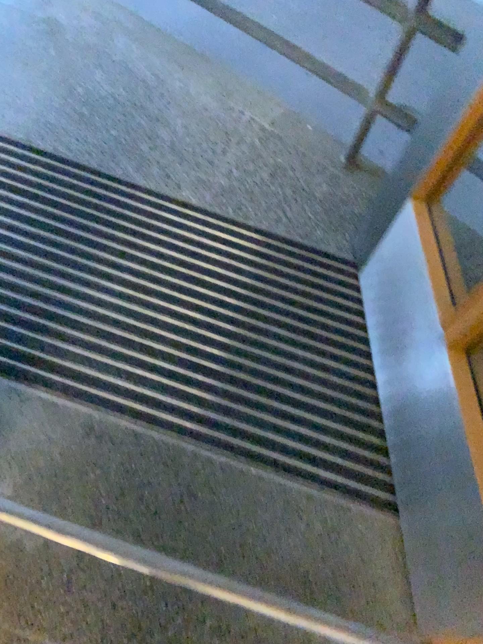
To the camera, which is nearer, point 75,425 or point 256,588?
point 256,588

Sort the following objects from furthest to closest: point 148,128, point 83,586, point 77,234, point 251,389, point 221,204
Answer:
point 148,128
point 221,204
point 77,234
point 251,389
point 83,586

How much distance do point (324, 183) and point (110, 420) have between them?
962mm

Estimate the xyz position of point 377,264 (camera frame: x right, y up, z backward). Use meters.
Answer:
(0.36, 0.13, -1.39)

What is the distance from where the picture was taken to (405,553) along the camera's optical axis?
1.11m

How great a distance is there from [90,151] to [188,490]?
0.99 metres

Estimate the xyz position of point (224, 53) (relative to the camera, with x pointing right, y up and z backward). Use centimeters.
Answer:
(-10, 162, -331)

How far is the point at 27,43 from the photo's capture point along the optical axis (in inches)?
68.5

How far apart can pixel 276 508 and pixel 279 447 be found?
5.1 inches

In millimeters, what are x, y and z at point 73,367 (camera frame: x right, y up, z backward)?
(-378, -117, -1208)

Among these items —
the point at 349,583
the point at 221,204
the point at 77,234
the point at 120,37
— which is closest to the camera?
the point at 349,583

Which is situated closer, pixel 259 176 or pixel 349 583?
pixel 349 583

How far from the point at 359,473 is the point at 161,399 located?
47 centimetres

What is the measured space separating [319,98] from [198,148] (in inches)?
77.9

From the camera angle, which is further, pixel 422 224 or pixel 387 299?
pixel 387 299

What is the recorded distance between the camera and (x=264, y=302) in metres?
1.39

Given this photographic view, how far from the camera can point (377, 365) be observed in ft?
4.37

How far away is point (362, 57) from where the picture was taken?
3.63 m

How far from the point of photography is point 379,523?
3.78 ft

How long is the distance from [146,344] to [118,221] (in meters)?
0.38

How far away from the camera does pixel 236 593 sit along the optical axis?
1.03m

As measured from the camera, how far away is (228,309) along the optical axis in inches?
53.5

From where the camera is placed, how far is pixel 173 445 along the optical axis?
1.16 metres
